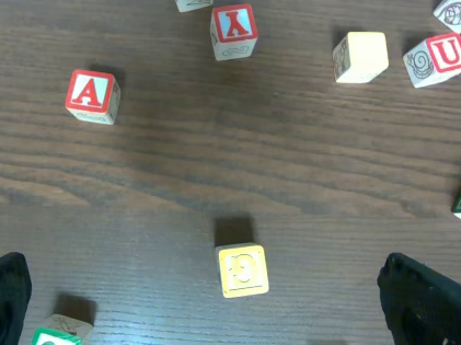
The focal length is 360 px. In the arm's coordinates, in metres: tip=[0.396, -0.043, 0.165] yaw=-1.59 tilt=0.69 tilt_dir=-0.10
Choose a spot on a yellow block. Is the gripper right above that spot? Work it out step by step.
Yellow block: pixel (242, 269)
Where the gripper would land: (184, 247)
Gap right in the picture: about 0.037 m
Gap up in the picture: about -0.012 m
Picture right, in the arm's axes = (cos(yaw), sin(yaw)) = (cos(-1.59), sin(-1.59)) = (-0.019, -1.000)
Picture up, in the arm's axes = (-sin(yaw), cos(yaw)) = (1.000, -0.019)
Move = gap right * picture right + gap up * picture up = 0.037 * (-0.019, -1.000) + (-0.012) * (1.000, -0.019) = (-0.013, -0.037) m
Target = tip + move = (0.396, -0.043) + (-0.013, -0.037) = (0.383, -0.080) m
Distance to move = sqrt((-0.013)^2 + (-0.037)^2) = 0.039 m
Lined up (within 0.02 m)? 0.039 >= 0.02, so no
